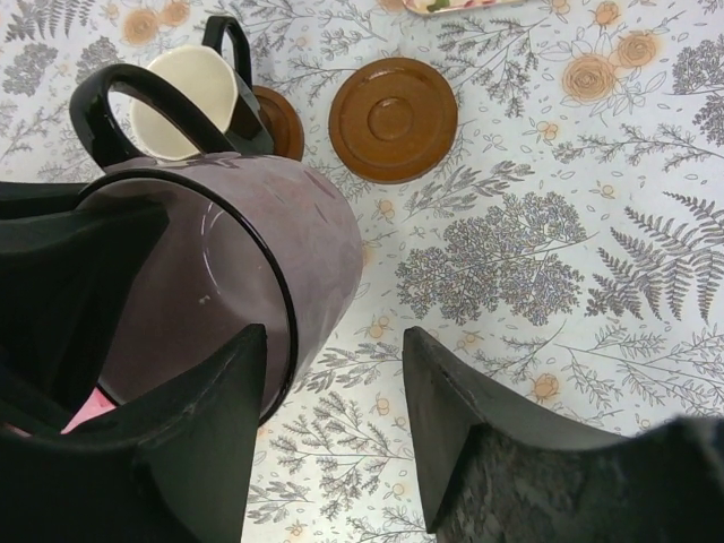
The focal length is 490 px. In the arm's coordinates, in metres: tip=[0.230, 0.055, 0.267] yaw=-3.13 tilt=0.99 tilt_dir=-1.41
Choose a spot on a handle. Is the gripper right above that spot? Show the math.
Handle: pixel (129, 79)
Going straight down, the gripper lands at: (413, 329)
Error right in the image ~ -0.062 m
Error up in the image ~ 0.083 m
Image right, in the arm's axes = (cos(yaw), sin(yaw)) = (cos(-3.13), sin(-3.13)) = (-1.000, -0.012)
Image up, in the arm's axes = (-sin(yaw), cos(yaw)) = (0.012, -1.000)
Move = error right * image right + error up * image up = -0.062 * (-1.000, -0.012) + 0.083 * (0.012, -1.000) = (0.063, -0.082) m
Target = tip + move = (0.230, 0.055) + (0.063, -0.082) = (0.293, -0.027) m
Length of the move = sqrt(0.063**2 + (-0.082)**2) = 0.103 m
Lined up (within 0.02 m)? 0.103 >= 0.02, so no
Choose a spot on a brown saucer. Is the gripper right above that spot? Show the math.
Brown saucer: pixel (393, 121)
Going straight down, the gripper lands at: (413, 329)
Error right in the image ~ -0.012 m
Error up in the image ~ 0.176 m
Image right, in the arm's axes = (cos(yaw), sin(yaw)) = (cos(-3.13), sin(-3.13)) = (-1.000, -0.012)
Image up, in the arm's axes = (-sin(yaw), cos(yaw)) = (0.012, -1.000)
Move = error right * image right + error up * image up = -0.012 * (-1.000, -0.012) + 0.176 * (0.012, -1.000) = (0.014, -0.176) m
Target = tip + move = (0.230, 0.055) + (0.014, -0.176) = (0.244, -0.121) m
Length of the move = sqrt(0.014**2 + (-0.176)**2) = 0.177 m
Lined up (within 0.02 m)? 0.177 >= 0.02, so no
